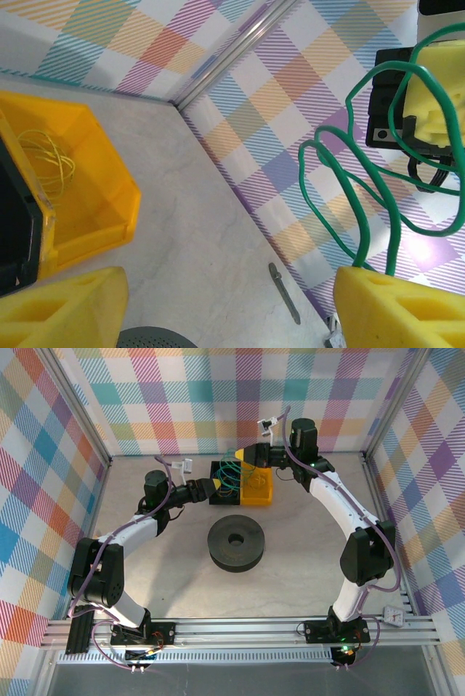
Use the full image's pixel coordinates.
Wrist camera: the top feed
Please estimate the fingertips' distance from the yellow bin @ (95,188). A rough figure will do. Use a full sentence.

The yellow bin @ (95,188) lies roughly 13 inches from the fingertips.

